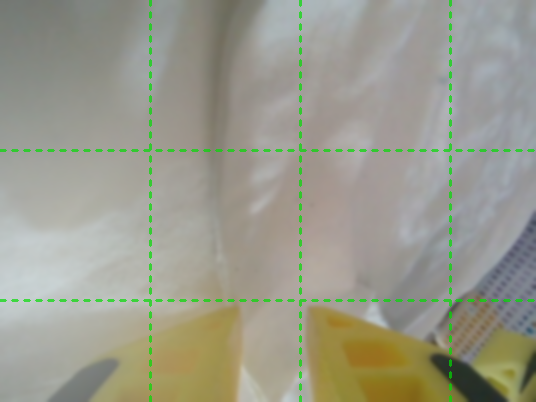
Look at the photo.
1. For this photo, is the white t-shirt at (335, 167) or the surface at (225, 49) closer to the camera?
surface at (225, 49)
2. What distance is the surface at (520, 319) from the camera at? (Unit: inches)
17.3
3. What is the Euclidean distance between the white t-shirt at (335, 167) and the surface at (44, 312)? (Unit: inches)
3.3
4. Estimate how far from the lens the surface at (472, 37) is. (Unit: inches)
4.7
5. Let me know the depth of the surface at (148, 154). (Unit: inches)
2.5
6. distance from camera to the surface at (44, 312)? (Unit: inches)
2.7
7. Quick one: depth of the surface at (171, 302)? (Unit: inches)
3.6
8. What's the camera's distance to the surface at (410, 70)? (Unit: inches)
4.2
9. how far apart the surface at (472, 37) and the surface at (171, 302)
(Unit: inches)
5.4
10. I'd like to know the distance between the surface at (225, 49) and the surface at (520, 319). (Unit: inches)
21.6
